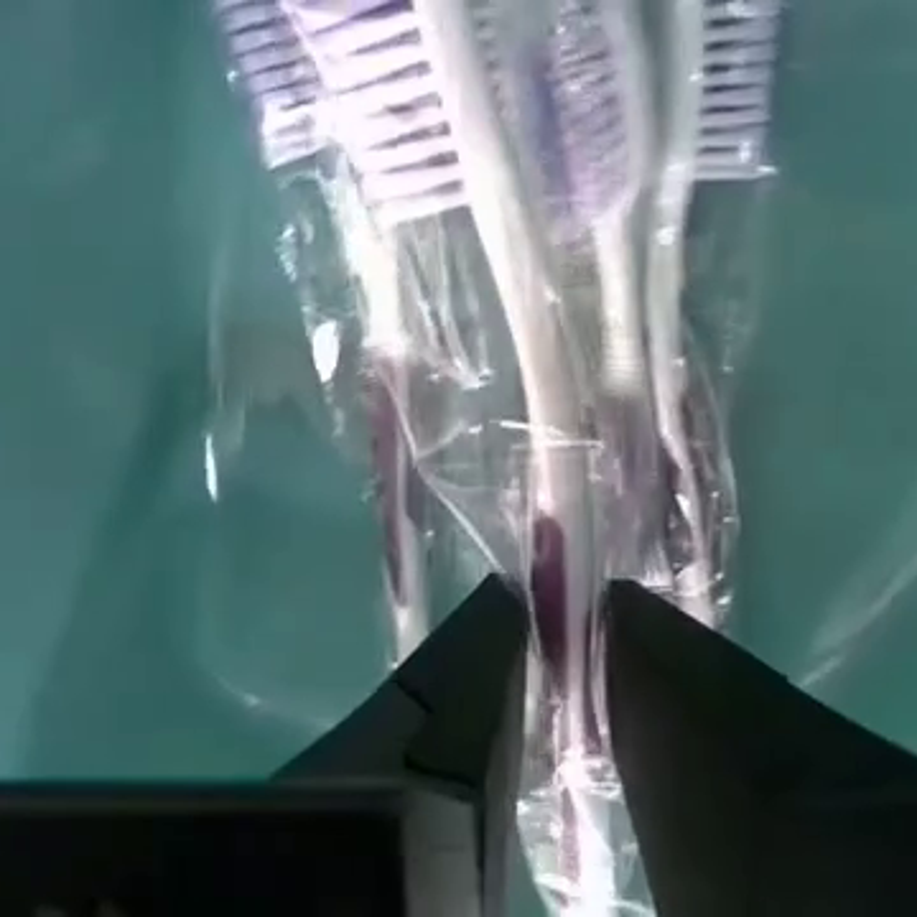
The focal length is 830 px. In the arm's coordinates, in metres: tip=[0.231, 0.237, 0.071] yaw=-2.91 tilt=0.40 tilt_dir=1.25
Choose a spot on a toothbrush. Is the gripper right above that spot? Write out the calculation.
Toothbrush: at (719, 100)
Where the gripper would land: (570, 572)
Gap right in the picture ~ 0.011 m
Gap up in the picture ~ 0.053 m
Picture right, in the arm's axes = (cos(yaw), sin(yaw)) = (cos(-2.91), sin(-2.91)) = (-0.973, -0.230)
Picture up, in the arm's axes = (-sin(yaw), cos(yaw)) = (0.230, -0.973)
Move = gap right * picture right + gap up * picture up = 0.011 * (-0.973, -0.230) + 0.053 * (0.230, -0.973) = (0.001, -0.054) m
Goal = tip + move = (0.231, 0.237) + (0.001, -0.054) = (0.232, 0.183) m
Distance to move = sqrt(0.001**2 + (-0.054)**2) = 0.054 m
Lined up (within 0.02 m)? 0.054 >= 0.02, so no
